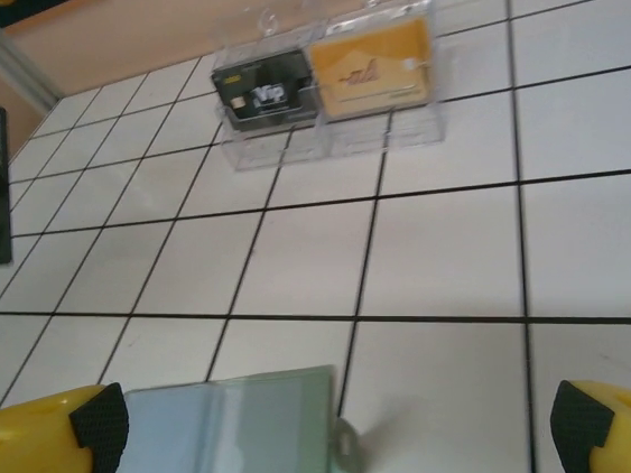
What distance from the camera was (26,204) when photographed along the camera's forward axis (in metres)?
0.571

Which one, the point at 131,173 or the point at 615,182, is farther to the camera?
the point at 131,173

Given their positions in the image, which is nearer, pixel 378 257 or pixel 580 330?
pixel 580 330

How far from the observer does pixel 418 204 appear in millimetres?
314

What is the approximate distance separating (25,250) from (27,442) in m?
0.516

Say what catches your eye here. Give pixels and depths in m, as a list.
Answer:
- holder (229,441): 0.259 m
- black card (263,93): 0.386 m

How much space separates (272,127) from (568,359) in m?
0.296

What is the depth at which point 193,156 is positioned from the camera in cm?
47.6

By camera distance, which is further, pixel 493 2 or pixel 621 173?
pixel 493 2

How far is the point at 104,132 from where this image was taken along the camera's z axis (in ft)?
1.986

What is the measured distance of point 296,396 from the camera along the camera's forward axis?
260 mm

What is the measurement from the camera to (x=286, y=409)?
257 mm

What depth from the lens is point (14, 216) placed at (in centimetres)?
56.4

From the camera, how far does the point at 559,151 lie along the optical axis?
0.292 m

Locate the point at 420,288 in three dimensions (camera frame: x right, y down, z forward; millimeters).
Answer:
(66, 33, 274)

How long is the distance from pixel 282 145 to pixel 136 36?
1.320 feet

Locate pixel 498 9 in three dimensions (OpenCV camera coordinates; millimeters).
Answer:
(173, -215, 415)

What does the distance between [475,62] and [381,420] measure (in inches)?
12.15
